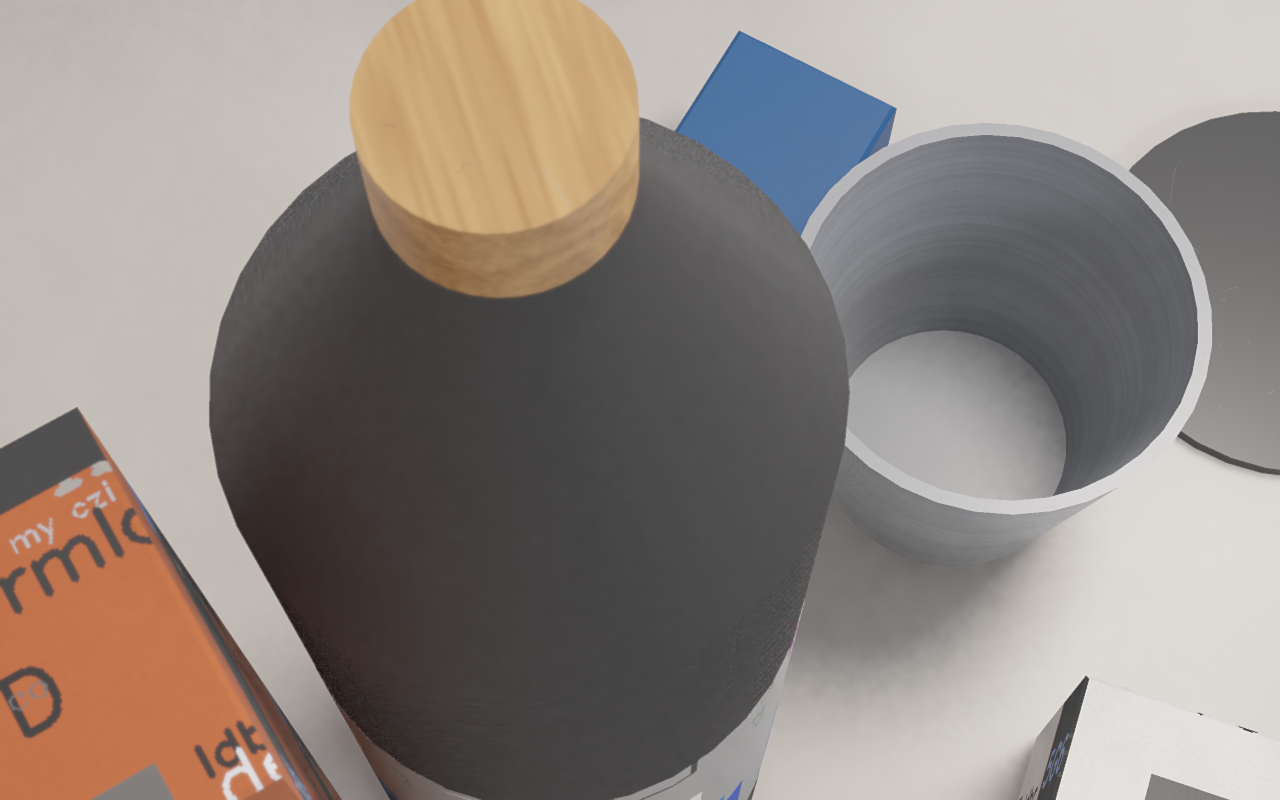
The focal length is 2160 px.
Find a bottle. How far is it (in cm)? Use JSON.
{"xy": [533, 422], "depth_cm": 25.0}
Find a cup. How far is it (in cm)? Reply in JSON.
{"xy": [1003, 335], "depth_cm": 54.3}
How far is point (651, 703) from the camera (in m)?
0.300
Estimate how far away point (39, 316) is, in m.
0.554
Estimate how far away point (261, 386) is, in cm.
27.7
